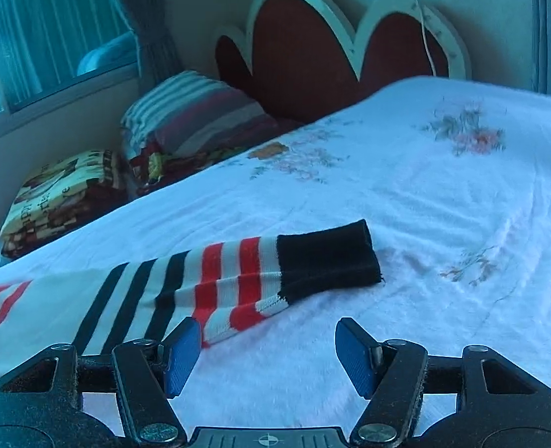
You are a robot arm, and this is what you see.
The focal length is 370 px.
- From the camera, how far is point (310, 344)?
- Close to 9.5 inches.
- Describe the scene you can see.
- I'm looking across a bed covered with a pale sheet that has floral patterns on it, and a striped piece of clothing is stretched out on top. Behind it are some patterned cushions, a scalloped headboard and a window with a curtain. My gripper's two dark fingers show along the bottom of the view.
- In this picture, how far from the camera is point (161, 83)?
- Close to 63.2 inches.
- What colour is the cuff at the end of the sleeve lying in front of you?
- The cuff is black.
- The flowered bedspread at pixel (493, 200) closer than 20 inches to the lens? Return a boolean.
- true
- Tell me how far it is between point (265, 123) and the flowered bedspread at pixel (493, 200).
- They're about 43.8 inches apart.
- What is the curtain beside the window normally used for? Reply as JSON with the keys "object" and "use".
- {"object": "curtain", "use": "covering a window to block light and give privacy"}
